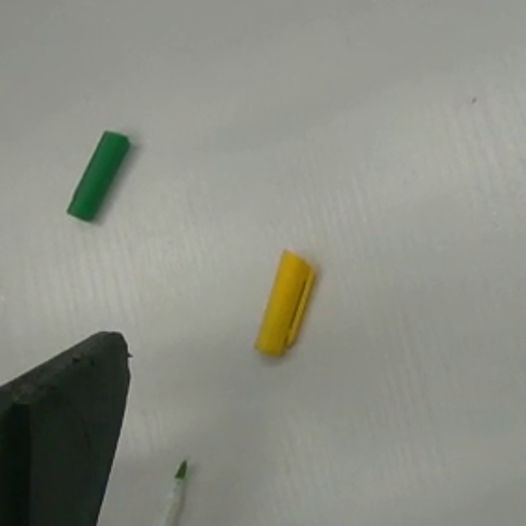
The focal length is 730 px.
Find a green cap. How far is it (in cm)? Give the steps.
Position in the image: (110, 150)
Endpoints: (77, 218), (120, 133)
Size in pixels = sqrt((120 - 77)^2 + (218 - 133)^2) = 95 px
Actual size: about 4.1 cm
Distance from the camera = focal length * actual size / size in pixels = 730 * 4.1 / 95 = 31.5 cm
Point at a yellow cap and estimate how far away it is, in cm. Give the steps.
Position in the image: (295, 275)
Endpoints: (272, 354), (300, 258)
Size in pixels = sqrt((300 - 272)^2 + (354 - 258)^2) = 100 px
Actual size: about 3.9 cm
Distance from the camera = focal length * actual size / size in pixels = 730 * 3.9 / 100 = 28.5 cm
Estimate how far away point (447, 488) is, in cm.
27.0
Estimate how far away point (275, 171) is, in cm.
30.9
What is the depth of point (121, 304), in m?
0.31
